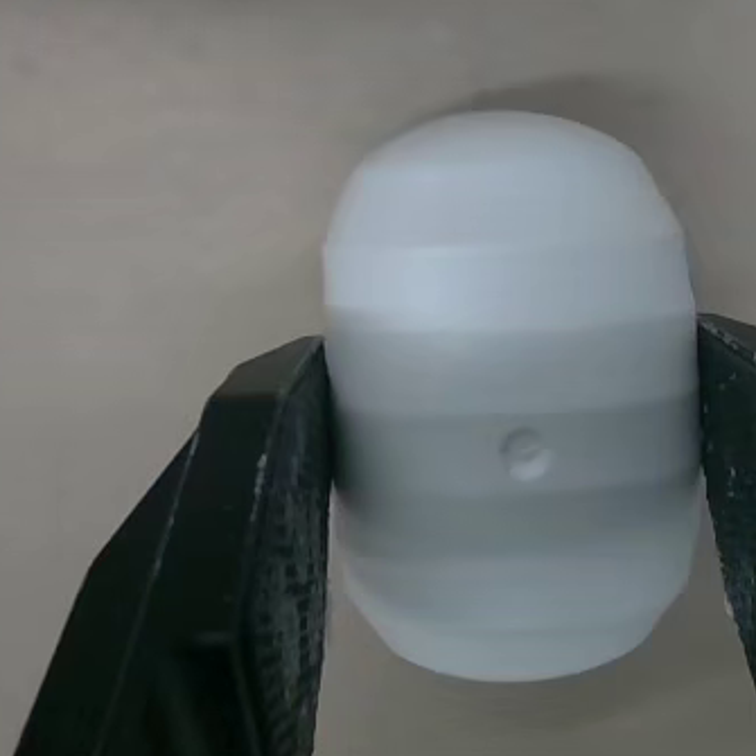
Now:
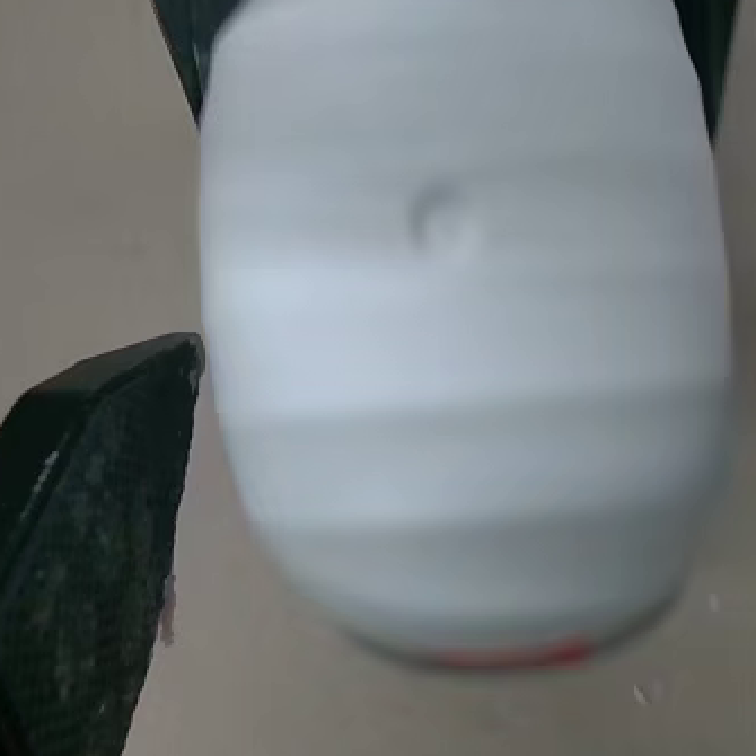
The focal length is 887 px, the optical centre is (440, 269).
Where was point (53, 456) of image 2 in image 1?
on the gripper
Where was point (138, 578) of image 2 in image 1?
on the gripper
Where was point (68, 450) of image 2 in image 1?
on the gripper
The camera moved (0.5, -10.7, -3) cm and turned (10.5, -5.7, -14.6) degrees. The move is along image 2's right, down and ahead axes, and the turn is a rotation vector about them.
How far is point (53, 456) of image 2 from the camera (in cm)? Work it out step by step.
Match in image 1: it moves with the camera, so can't triangulate
Estimated depth ≈ 6.8 cm
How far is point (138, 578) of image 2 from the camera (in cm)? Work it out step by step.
Match in image 1: it moves with the camera, so can't triangulate
Estimated depth ≈ 7.9 cm
